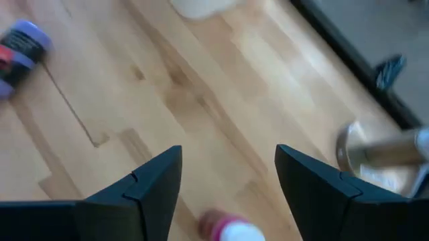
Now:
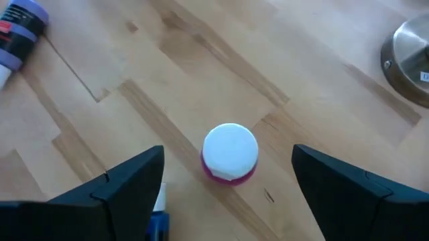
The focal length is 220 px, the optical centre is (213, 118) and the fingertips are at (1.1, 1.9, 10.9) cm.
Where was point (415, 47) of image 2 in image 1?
[359, 144]
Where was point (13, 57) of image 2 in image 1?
[7, 85]
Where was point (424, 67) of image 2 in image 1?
[363, 161]
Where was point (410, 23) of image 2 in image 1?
[358, 123]
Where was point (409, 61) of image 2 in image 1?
[353, 153]
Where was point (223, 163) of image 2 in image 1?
out of view
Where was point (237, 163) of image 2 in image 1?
out of view
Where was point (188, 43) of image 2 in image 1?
[191, 103]
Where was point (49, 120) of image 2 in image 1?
[39, 159]
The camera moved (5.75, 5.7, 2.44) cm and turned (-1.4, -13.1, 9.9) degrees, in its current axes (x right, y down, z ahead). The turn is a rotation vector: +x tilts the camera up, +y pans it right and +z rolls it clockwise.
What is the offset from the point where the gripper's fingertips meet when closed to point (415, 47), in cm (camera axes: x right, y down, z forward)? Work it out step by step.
Same point in image 1: (359, 144)
Lens distortion: small
Without the rotation = (359, 144) rotated by (1.4, 13.1, -9.9) degrees = (448, 108)
Disparity in y = 108 - 47 = 61 px
Pixels from centre = 108 - 118 = -10 px
Depth = (focal length * move down - pixels from centre * move ahead) / disparity = (220 * 5.7 - (-10) * 2.44) / 61 = (1254 - (-24.4)) / 61 = 1278.4 / 61 = 21.0 cm
Right of the camera ≈ 19.6 cm
Down from the camera ≈ -6.9 cm
Offset = (right, down, depth) - fingertips = (19.6, -6.9, 21.0) - (1.1, 1.9, 10.9) = (18.5, -8.8, 10.1) cm
Between the fingers? no
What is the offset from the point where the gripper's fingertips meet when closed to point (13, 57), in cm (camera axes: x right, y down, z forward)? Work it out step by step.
Same point in image 1: (7, 85)
Lens distortion: small
Without the rotation = (7, 85) rotated by (1.4, 13.1, -9.9) degrees = (83, 112)
Disparity in x = 83 - 13 = 70 px
Pixels from centre = 83 - 213 = -130 px
Depth = (focal length * move right - pixels from centre * move ahead) / disparity = (220 * 5.75 - (-130) * 2.44) / 70 = (1265 - (-317.2)) / 70 = 1582.2 / 70 = 22.6 cm
Right of the camera ≈ -20.8 cm
Down from the camera ≈ -6.4 cm
Offset = (right, down, depth) - fingertips = (-20.8, -6.4, 22.6) - (1.1, 1.9, 10.9) = (-21.9, -8.3, 11.7) cm
Between the fingers? no
